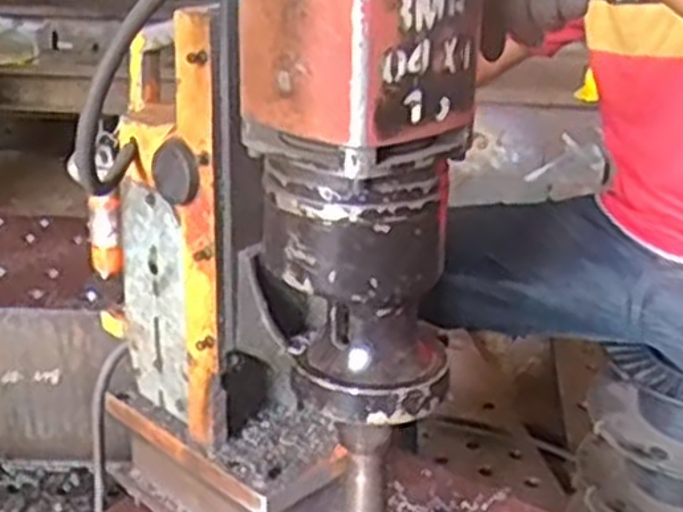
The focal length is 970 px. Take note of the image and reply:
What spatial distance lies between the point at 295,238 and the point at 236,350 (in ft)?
0.57

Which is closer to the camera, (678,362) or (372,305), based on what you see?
(372,305)

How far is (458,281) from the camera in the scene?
1243mm

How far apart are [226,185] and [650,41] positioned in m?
0.72

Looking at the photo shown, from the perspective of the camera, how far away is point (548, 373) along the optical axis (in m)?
1.28

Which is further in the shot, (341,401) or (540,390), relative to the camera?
(540,390)

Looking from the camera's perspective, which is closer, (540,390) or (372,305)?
(372,305)

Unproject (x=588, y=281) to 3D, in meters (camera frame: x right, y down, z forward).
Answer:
(0.300, 0.031, 1.180)

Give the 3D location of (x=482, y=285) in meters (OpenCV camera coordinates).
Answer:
(0.179, 0.037, 1.233)

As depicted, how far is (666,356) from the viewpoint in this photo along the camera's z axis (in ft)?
3.85

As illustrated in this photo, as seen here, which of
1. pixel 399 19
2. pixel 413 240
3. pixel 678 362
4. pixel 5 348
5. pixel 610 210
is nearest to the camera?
pixel 399 19

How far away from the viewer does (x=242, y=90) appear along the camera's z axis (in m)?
0.70

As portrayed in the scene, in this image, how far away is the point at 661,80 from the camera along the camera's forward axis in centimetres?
114.6

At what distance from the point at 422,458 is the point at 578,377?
0.797 ft

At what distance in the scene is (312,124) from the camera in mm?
647

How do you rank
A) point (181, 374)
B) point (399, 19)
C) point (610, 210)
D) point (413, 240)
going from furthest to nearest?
point (610, 210) → point (181, 374) → point (413, 240) → point (399, 19)

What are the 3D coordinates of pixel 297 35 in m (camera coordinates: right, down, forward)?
(-0.029, -0.147, 0.634)

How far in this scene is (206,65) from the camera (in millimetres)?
745

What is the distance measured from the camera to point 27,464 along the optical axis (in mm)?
1720

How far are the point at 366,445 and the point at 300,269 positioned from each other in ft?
0.54

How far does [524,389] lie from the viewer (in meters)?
1.30

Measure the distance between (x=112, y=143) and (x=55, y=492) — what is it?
92.3 cm

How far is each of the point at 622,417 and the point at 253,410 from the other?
562mm
